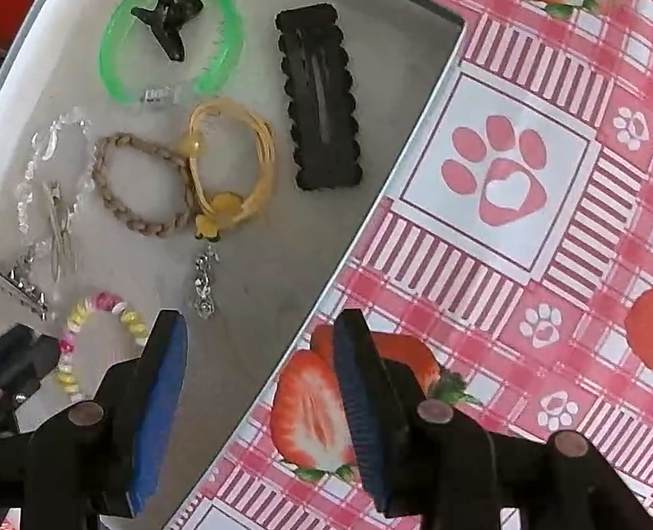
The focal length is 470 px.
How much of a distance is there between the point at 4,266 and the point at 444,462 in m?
0.274

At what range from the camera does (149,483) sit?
2.91 inches

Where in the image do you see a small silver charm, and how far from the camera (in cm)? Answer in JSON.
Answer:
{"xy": [205, 286], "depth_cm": 21.1}

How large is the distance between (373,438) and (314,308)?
0.088 metres

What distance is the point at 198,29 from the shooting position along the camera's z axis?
0.201 meters

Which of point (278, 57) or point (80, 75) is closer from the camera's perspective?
point (278, 57)

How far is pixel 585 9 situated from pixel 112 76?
23.3 centimetres

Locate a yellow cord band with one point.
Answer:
(232,159)

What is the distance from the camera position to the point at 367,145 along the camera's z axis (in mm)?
192

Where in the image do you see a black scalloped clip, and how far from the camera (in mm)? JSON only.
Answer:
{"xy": [320, 98], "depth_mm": 190}

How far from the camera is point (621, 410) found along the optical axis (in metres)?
0.180

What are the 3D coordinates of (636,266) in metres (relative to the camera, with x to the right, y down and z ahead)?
(0.137, 0.005, 0.175)

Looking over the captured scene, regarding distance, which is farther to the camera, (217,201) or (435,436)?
(217,201)

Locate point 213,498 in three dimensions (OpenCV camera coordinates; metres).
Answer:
(-0.056, 0.127, 0.227)

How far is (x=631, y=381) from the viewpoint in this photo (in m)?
0.178

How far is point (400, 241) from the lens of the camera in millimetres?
198

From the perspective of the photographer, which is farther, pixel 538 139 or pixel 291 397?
pixel 291 397

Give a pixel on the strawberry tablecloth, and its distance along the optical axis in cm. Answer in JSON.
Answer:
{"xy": [577, 182], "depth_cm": 17.9}

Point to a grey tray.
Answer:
[416, 113]

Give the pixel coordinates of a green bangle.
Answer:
(117, 44)

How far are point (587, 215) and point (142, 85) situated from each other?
0.214 metres

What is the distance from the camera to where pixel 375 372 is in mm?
97

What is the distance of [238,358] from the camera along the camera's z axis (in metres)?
0.210
